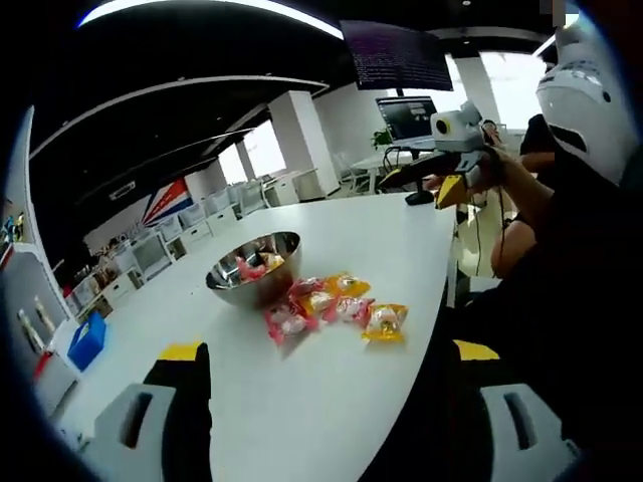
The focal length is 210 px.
How far away does the spot at (304, 415) sit from the point where this was shot? Answer in feet.
0.6 ft.

The spot at (485, 222) vs the spot at (306, 103), which is nearer the lens?
The spot at (485, 222).

Estimate depth: the spot at (348, 101). Answer in feet.
13.5 ft.

